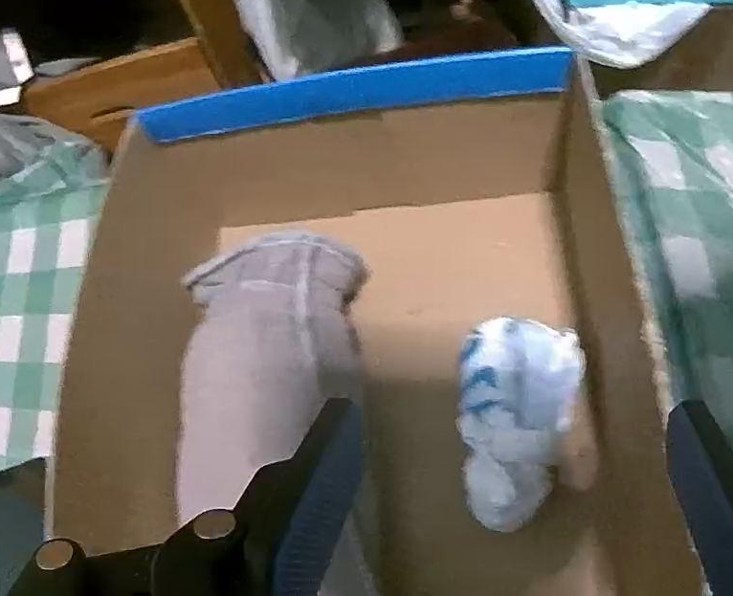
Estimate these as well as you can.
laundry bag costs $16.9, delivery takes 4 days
Guess how far the white-and-blue rolled sock at (x=517, y=415) is from the lens. Answer in m. Answer in a sentence.
The white-and-blue rolled sock at (x=517, y=415) lies at roughly 0.239 m from the camera.

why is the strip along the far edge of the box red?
it's not red, it's blue

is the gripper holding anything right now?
no, its jaws are open and it doesn't seem to be holding anything.

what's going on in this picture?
a black gripper is reaching over an open cardboard box that has a long greyish cloth item and a small white and blue bundle in it, with green and white checked cloth around the box.

When you look at this picture and think about how far things are from the camera, which would you say is nearer, the point at (x=268, y=358) or the spot at (x=109, y=105)? Answer in a sentence.
The point at (x=268, y=358) and the spot at (x=109, y=105) differ in depth, and the closer of them is the point at (x=268, y=358).

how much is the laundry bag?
$16.9

Tell me the distance from the camera to the spot at (x=687, y=18). Answer in m. Answer in a sentence.
The distance between the lens and the spot at (x=687, y=18) is 0.431 m.

